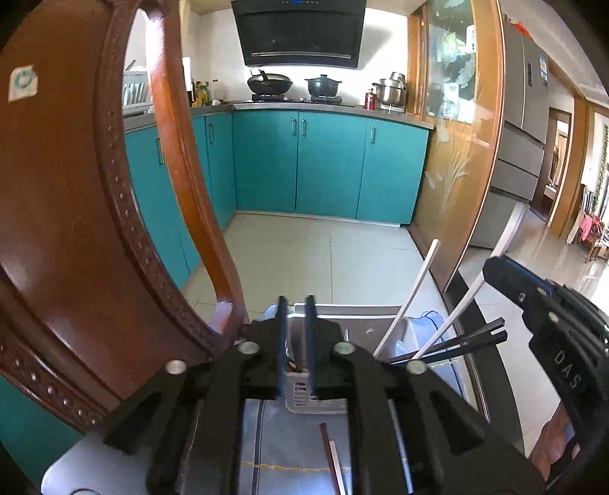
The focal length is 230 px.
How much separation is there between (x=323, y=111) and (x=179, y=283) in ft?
4.114

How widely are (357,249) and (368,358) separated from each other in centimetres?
137.6

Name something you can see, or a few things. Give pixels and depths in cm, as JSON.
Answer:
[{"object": "white slotted utensil holder", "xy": [303, 396], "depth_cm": 23.7}]

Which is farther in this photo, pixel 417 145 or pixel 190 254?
pixel 417 145

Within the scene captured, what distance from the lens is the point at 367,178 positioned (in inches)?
57.59

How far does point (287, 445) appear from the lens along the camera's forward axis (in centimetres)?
23.4

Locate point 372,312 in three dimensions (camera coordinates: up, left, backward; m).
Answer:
(-0.076, -0.089, -0.251)

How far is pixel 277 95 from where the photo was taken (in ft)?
4.573

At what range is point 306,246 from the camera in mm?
1402

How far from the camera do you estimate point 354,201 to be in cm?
157.3

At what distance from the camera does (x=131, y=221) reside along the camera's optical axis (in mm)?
155

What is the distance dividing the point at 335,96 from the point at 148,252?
5.577ft

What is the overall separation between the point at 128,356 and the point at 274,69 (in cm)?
205.4

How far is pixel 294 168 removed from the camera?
1.487m

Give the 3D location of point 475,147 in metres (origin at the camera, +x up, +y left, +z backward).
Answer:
(0.468, -0.865, -0.789)

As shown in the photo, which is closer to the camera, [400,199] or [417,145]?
[417,145]

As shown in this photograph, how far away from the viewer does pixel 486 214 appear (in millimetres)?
1284
